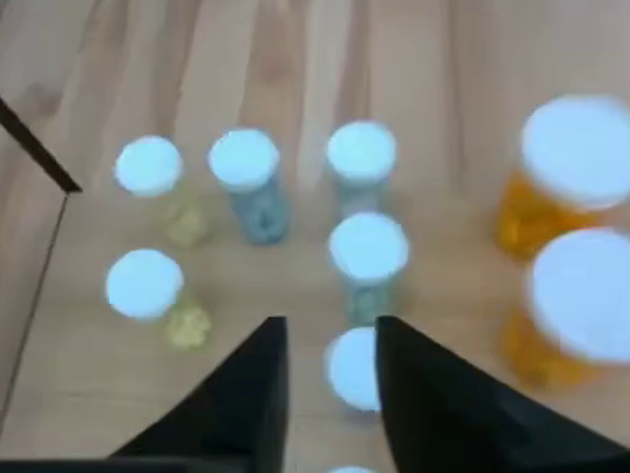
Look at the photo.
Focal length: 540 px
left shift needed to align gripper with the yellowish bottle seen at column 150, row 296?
Yes

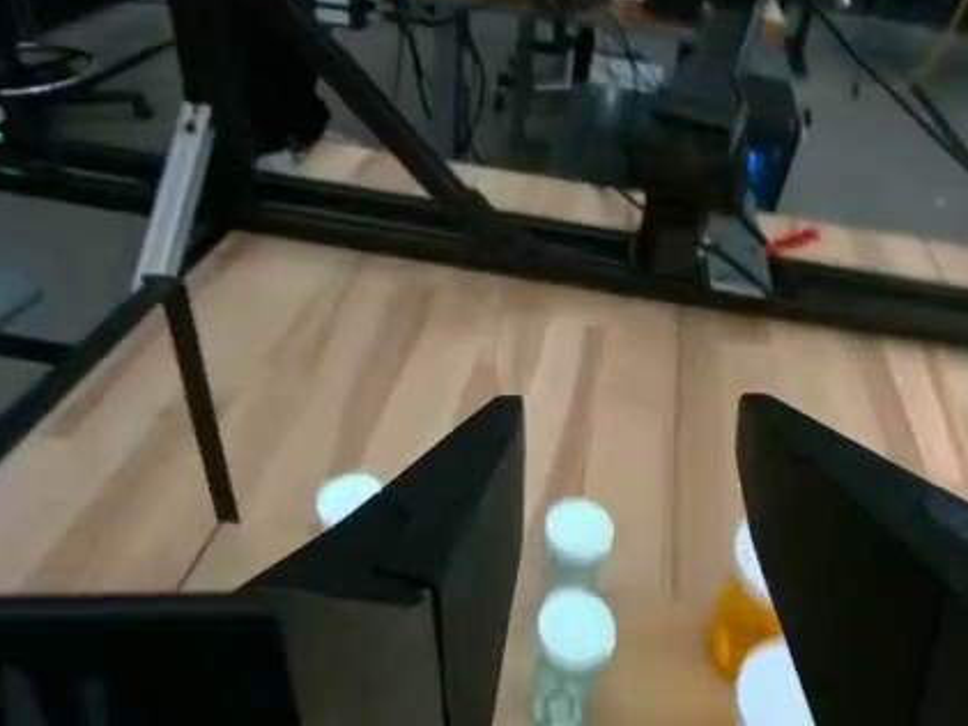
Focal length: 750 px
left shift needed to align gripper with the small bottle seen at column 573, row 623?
Yes

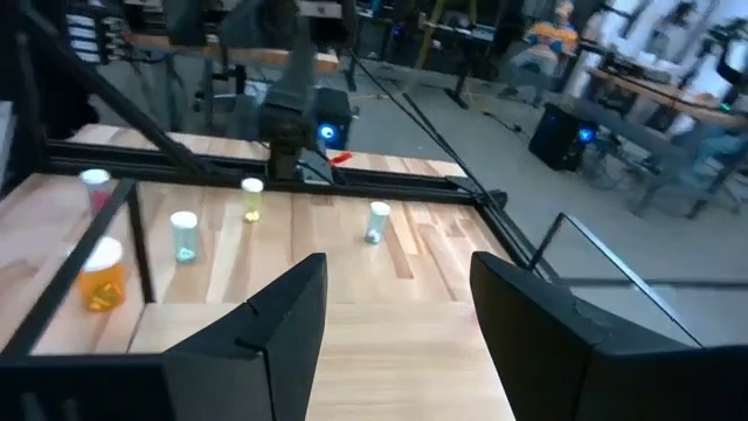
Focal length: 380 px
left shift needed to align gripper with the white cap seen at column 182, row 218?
Yes

